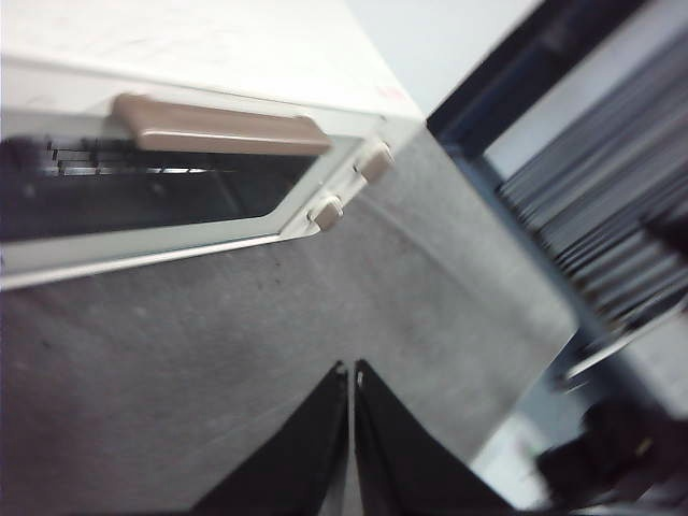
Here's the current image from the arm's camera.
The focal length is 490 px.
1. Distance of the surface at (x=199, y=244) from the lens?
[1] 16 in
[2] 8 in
[1]
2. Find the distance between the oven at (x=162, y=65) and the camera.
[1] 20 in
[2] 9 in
[2]
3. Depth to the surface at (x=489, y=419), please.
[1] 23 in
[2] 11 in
[1]
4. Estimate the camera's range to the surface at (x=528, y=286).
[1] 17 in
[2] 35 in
[2]
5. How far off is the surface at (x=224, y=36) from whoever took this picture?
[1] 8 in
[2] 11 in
[2]
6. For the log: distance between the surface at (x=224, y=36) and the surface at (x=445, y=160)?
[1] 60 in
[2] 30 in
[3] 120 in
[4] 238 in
[2]
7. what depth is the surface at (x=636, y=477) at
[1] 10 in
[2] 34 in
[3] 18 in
[3]
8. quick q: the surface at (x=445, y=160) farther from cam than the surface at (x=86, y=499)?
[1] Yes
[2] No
[1]
